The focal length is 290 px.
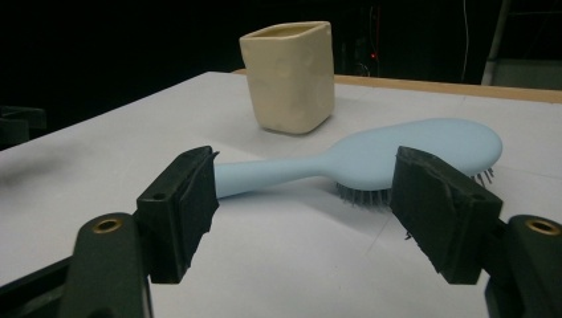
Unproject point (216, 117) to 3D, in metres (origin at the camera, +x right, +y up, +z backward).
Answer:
(-0.091, 0.059, -0.412)

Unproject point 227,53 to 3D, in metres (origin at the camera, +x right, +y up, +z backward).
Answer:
(-0.183, 0.361, -0.988)

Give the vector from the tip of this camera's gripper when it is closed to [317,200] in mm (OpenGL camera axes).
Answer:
(20, -27, -116)

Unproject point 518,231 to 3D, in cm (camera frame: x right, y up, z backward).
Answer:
(5.1, -1.6, -6.1)

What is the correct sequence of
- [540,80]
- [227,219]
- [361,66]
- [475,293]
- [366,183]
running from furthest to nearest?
[361,66]
[540,80]
[227,219]
[366,183]
[475,293]

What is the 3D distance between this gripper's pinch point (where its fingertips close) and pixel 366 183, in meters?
0.094

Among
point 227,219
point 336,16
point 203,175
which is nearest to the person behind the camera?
point 203,175

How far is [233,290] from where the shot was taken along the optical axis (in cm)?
17.2

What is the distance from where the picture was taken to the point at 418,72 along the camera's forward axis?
1563 millimetres

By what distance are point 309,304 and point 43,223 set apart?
0.814ft

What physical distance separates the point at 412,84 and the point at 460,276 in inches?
17.60

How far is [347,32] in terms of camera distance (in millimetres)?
1698

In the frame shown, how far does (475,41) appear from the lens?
132.0 cm

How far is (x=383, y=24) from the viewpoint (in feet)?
5.518

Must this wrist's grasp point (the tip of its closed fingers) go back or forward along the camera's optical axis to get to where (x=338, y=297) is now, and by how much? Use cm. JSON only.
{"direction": "forward", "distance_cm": 4.6}

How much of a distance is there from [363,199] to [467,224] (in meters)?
0.155

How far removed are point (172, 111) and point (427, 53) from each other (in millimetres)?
1449

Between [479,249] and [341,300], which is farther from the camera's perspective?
[341,300]

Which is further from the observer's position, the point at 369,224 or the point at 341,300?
the point at 369,224

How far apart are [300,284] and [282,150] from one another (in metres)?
0.159

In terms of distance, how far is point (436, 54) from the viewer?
145.1cm

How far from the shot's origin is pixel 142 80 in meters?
0.776

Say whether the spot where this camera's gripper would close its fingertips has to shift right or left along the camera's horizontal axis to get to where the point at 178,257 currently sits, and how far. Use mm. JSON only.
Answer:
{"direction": "left", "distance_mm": 35}

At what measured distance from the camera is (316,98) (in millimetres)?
309

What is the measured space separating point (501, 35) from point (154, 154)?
5.083 ft

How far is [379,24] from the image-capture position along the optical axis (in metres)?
1.713
